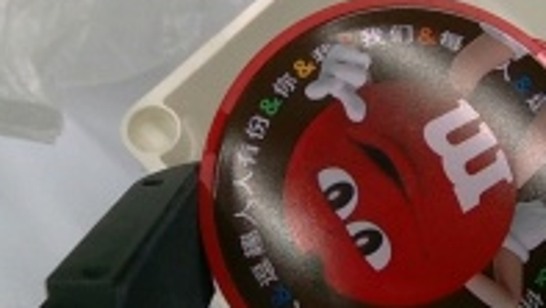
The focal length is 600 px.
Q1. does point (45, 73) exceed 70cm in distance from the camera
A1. no

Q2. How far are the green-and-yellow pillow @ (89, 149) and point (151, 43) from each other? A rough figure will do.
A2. not in view

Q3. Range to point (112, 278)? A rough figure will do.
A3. 7cm

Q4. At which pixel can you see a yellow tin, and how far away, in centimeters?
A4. not in view

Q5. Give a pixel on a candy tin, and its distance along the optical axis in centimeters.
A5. (403, 201), 9cm

